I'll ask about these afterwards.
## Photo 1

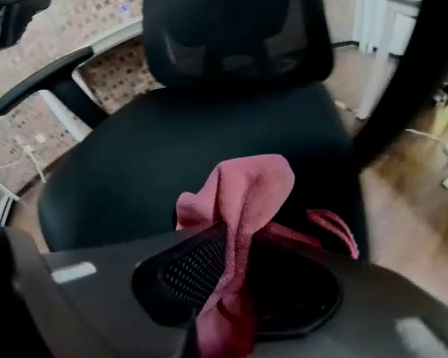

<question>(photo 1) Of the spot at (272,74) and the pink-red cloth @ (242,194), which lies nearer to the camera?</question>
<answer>pink-red cloth @ (242,194)</answer>
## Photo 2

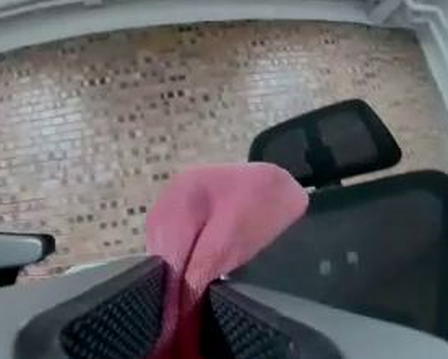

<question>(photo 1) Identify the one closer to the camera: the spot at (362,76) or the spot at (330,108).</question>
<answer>spot at (330,108)</answer>
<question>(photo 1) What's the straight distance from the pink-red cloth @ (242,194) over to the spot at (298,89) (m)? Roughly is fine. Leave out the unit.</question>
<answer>0.25</answer>
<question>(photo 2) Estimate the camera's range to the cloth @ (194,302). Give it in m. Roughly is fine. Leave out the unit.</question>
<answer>0.11</answer>
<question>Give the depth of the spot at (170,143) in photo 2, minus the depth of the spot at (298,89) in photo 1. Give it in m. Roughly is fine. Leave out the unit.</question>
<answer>1.28</answer>
